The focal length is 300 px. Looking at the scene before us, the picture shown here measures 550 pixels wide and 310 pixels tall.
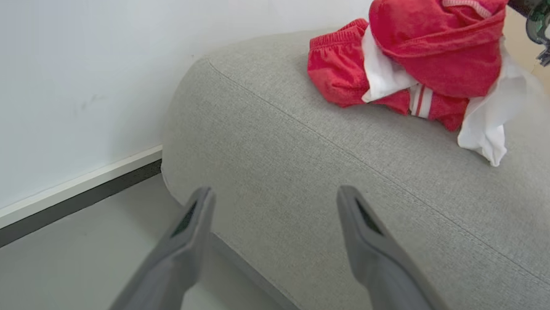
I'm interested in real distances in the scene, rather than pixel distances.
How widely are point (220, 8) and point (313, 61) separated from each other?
283 mm

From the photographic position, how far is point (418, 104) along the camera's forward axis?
0.33 metres

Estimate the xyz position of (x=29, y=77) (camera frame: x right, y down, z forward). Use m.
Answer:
(-0.304, -0.096, 0.359)

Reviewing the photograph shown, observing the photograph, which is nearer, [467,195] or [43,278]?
[467,195]

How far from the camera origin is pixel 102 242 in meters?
0.50

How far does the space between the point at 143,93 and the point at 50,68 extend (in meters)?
0.15

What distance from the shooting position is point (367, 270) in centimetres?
7.7

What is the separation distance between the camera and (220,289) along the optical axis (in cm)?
49.4

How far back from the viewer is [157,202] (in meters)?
0.60

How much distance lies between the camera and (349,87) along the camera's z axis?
0.33 metres

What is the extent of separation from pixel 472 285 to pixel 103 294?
0.48 metres

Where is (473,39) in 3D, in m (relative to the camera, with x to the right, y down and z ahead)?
(0.182, -0.106, 0.279)

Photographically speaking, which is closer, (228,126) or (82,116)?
(228,126)

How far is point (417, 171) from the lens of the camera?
307mm

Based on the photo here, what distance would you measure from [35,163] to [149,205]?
21.3 centimetres

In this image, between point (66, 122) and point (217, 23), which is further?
point (217, 23)

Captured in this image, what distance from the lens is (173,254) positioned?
0.08 metres
